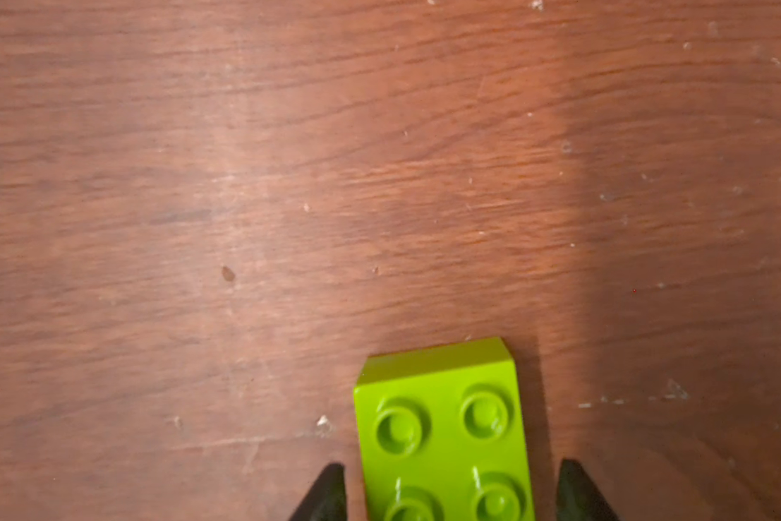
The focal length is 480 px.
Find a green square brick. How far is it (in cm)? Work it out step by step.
Location: (438, 400)
Edge pixels: (369, 515), (531, 493)
Span in the image = √((531 − 369)² + (515 − 493)²) = 163 px
Real span ≈ 3.1 cm
Distance = focal length × real span / span in the image = 480 × 3.1 / 163 = 9.1 cm
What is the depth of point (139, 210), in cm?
10.2
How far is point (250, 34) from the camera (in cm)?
10.3
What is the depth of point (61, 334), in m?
0.102
